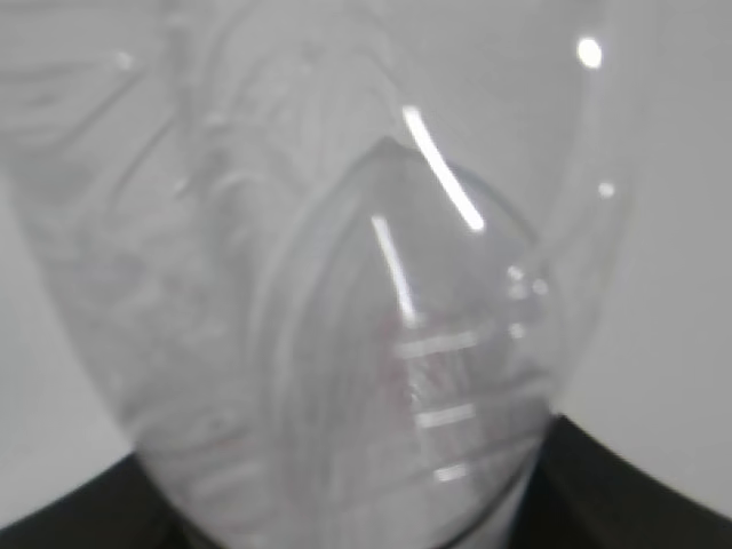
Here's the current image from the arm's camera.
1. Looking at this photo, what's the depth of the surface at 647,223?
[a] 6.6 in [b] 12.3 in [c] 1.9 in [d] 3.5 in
[b] 12.3 in
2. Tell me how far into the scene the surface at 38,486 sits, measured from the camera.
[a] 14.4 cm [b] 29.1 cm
[b] 29.1 cm
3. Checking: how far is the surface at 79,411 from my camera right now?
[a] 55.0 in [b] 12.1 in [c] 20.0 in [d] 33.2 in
[b] 12.1 in
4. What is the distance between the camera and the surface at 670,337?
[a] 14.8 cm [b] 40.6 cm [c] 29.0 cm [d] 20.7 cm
[c] 29.0 cm
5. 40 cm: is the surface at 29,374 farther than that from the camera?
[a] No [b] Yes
[a] No
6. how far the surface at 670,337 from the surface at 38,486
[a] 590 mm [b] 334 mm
[b] 334 mm
